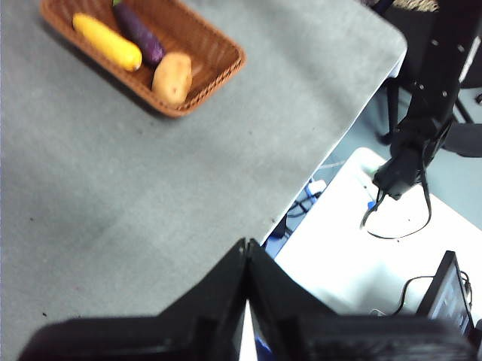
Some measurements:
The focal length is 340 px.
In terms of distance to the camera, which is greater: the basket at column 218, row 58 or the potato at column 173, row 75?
The basket is the more distant one.
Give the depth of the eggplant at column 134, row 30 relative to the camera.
It's 58.4 cm away.
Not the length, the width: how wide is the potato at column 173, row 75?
Best guess: 5.6 cm.
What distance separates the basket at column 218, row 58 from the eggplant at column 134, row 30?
Straight line: 14.8 cm.
